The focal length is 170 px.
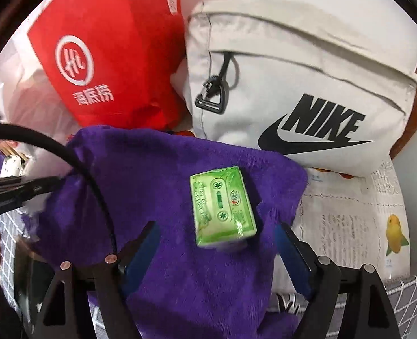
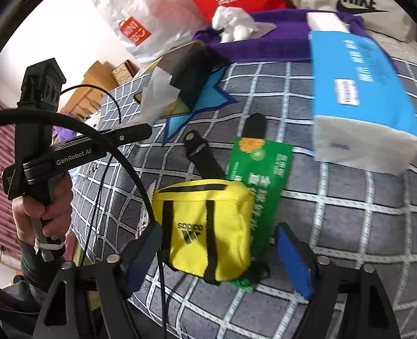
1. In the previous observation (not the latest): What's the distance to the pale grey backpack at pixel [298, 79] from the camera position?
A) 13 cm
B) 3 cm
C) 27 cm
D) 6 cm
A
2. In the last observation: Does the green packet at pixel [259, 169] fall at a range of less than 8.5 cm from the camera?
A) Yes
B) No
B
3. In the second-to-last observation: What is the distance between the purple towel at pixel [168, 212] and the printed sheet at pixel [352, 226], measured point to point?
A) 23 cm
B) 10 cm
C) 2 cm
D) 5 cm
A
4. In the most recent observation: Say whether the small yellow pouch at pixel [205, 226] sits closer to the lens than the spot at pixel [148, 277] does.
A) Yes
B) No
A
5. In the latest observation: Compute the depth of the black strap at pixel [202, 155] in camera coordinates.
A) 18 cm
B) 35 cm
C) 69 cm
A
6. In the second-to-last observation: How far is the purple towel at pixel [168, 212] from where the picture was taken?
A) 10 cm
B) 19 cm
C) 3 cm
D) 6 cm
B
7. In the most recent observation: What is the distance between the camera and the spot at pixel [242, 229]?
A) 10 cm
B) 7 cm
A
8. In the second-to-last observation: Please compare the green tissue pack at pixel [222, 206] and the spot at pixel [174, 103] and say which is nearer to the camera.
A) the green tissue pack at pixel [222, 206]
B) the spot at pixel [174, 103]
A
